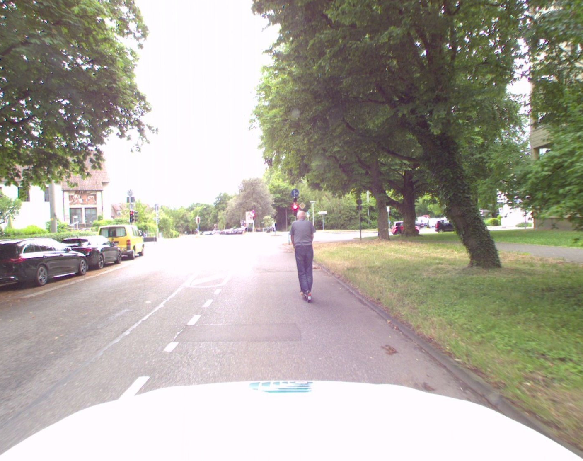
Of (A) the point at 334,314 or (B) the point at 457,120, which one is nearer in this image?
(A) the point at 334,314

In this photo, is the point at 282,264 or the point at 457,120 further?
the point at 282,264

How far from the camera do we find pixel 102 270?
16.2 meters

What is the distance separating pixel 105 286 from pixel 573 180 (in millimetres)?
10774

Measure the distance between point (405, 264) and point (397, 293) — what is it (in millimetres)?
3980

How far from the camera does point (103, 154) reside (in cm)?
1327

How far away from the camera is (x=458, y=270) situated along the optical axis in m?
9.84

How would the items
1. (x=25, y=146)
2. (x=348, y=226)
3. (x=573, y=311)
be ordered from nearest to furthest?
1. (x=573, y=311)
2. (x=25, y=146)
3. (x=348, y=226)

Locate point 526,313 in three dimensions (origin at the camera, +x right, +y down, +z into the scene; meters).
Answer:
(3.24, 1.14, 5.73)

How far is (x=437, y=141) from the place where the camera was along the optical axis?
32.3ft

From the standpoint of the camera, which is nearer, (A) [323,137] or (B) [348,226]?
(A) [323,137]

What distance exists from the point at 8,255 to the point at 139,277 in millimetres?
3801

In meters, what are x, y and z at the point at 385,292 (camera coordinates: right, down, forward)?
(1.80, 1.19, 7.88)

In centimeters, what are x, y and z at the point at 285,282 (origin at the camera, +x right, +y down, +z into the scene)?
(-19, 142, 1108)

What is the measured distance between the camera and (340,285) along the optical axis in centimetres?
1057

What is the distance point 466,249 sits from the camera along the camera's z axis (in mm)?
10119

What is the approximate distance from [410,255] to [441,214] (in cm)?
451

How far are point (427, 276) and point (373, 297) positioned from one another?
197cm

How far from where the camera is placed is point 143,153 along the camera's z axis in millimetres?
14632

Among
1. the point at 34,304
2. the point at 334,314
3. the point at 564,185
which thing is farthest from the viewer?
the point at 34,304

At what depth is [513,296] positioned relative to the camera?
6.68m

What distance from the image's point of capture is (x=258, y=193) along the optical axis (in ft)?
228

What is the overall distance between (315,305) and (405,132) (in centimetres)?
463
